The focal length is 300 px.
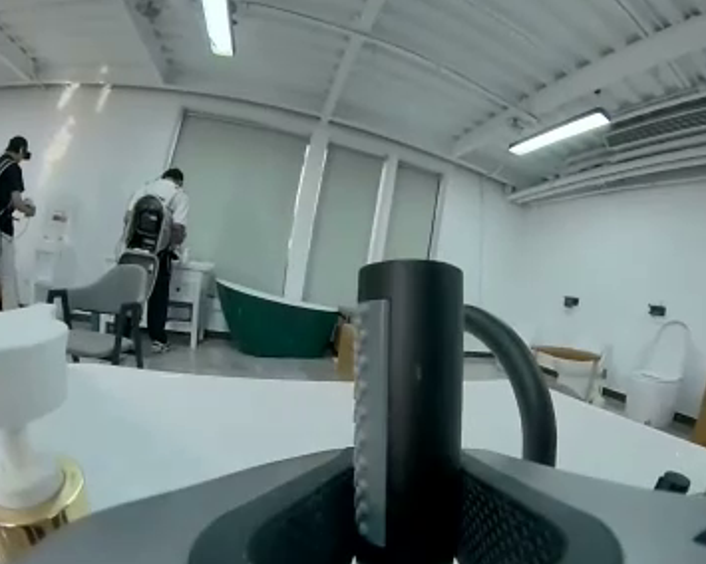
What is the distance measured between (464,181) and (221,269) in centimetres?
339.0

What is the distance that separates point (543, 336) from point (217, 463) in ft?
13.726

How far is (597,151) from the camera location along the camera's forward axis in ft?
8.663

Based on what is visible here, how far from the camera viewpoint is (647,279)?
2327mm

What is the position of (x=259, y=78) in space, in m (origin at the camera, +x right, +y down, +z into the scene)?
(-1.070, -2.214, 2.983)

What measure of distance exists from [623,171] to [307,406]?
12.187 ft

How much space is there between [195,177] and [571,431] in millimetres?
3916

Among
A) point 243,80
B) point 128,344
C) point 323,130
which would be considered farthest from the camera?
point 323,130

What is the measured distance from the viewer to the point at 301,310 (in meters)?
2.867

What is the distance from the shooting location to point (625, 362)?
2.414 m

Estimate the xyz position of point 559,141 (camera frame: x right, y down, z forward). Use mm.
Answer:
(2347, -1699, 2868)

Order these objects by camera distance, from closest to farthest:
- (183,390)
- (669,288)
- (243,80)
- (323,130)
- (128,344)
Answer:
1. (183,390)
2. (128,344)
3. (669,288)
4. (243,80)
5. (323,130)

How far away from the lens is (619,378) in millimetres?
2434

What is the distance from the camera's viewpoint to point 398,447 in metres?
0.076

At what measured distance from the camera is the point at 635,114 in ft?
5.889

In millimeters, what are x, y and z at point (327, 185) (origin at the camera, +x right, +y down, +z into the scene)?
(-331, -1183, 3668)

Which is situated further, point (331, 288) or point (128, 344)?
point (331, 288)

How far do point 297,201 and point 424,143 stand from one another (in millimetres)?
1747

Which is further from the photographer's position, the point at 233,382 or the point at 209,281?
the point at 209,281

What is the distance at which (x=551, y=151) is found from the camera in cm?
311.8

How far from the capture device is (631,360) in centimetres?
235.3

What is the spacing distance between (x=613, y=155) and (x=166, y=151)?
491.5cm
